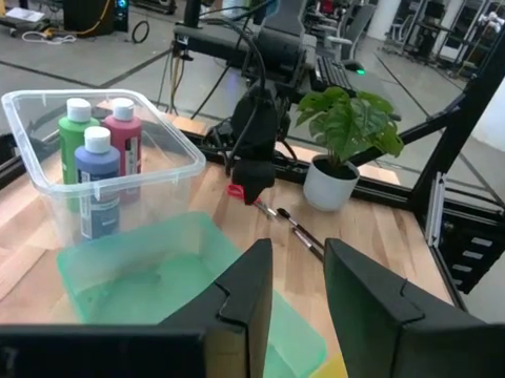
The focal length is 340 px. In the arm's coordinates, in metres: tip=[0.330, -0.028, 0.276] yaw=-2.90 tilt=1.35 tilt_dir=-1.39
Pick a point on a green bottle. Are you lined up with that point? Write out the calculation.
Green bottle: at (73, 124)
Spot straight below the gripper: below the image
Error right in the image ≈ -0.237 m
Error up in the image ≈ 0.334 m
Image right, in the arm's axes = (cos(yaw), sin(yaw)) = (cos(-2.90), sin(-2.90)) = (-0.971, -0.239)
Image up, in the arm's axes = (-sin(yaw), cos(yaw)) = (0.239, -0.971)
Move = error right * image right + error up * image up = -0.237 * (-0.971, -0.239) + 0.334 * (0.239, -0.971) = (0.310, -0.268) m
Target = tip + move = (0.330, -0.028) + (0.310, -0.268) = (0.640, -0.296) m
Length of the move = sqrt(0.310^2 + (-0.268)^2) = 0.410 m
Lined up (within 0.02 m)? 0.410 >= 0.02, so no
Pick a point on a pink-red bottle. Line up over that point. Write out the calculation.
Pink-red bottle: at (122, 122)
Spot straight below the gripper: below the image
Error right in the image ≈ -0.188 m
Error up in the image ≈ 0.374 m
Image right, in the arm's axes = (cos(yaw), sin(yaw)) = (cos(-2.90), sin(-2.90)) = (-0.971, -0.239)
Image up, in the arm's axes = (-sin(yaw), cos(yaw)) = (0.239, -0.971)
Move = error right * image right + error up * image up = -0.188 * (-0.971, -0.239) + 0.374 * (0.239, -0.971) = (0.272, -0.318) m
Target = tip + move = (0.330, -0.028) + (0.272, -0.318) = (0.602, -0.346) m
Length of the move = sqrt(0.272^2 + (-0.318)^2) = 0.418 m
Already lined up (within 0.02 m)? 0.418 >= 0.02, so no
